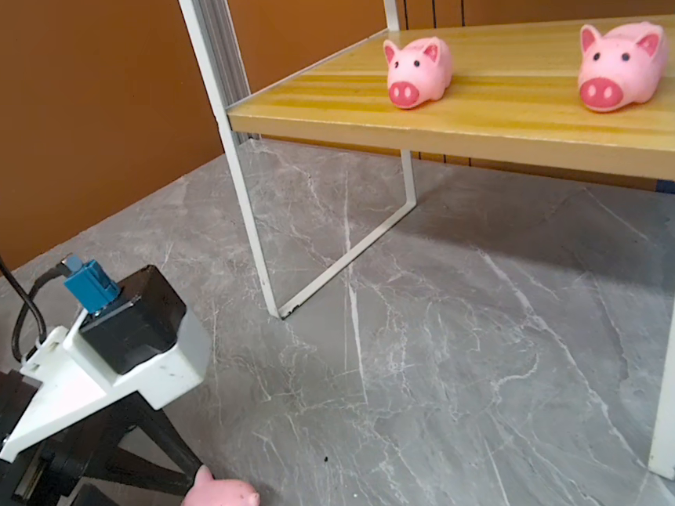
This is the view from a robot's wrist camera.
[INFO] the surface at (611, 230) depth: 45 centimetres.
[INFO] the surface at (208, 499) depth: 27 centimetres.
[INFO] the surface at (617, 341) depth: 35 centimetres.
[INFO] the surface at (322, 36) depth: 72 centimetres.
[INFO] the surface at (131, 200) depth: 79 centimetres.
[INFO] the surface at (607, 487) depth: 27 centimetres.
